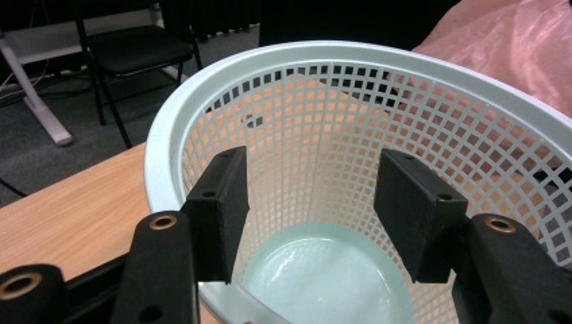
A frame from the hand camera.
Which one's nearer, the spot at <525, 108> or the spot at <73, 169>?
the spot at <525, 108>
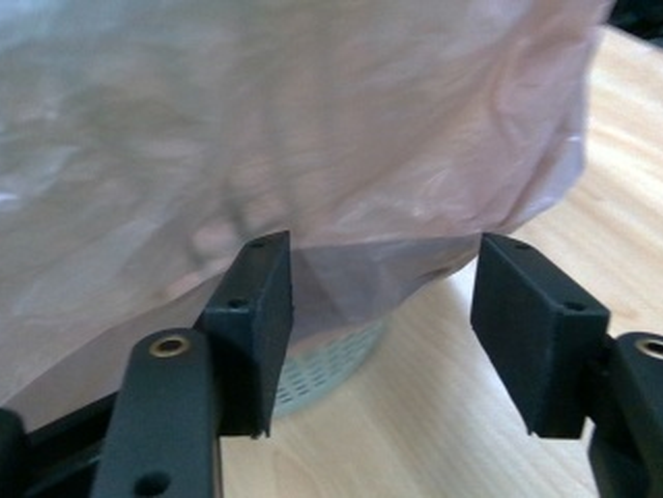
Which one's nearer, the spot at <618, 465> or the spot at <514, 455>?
the spot at <618, 465>
